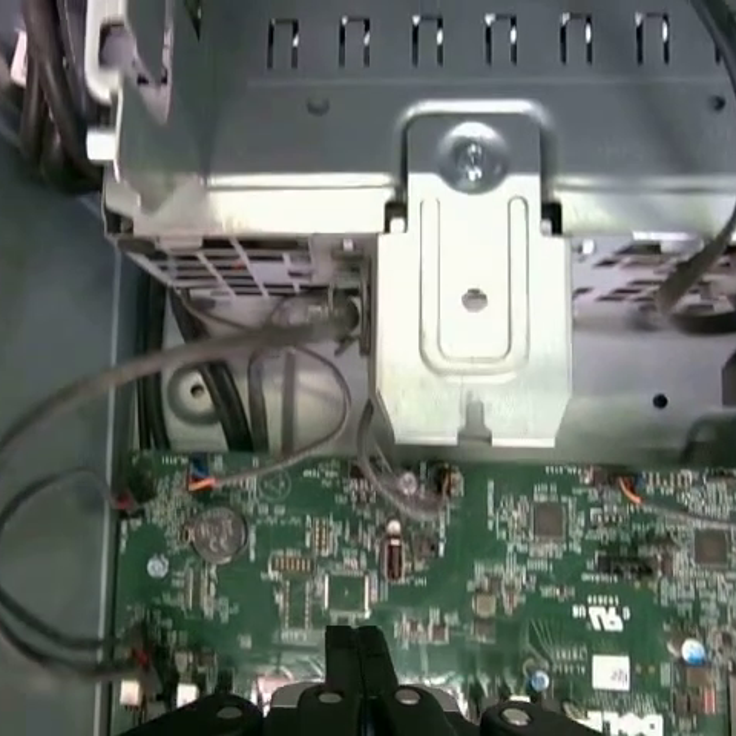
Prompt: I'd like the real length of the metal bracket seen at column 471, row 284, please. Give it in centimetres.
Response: 8.2 cm

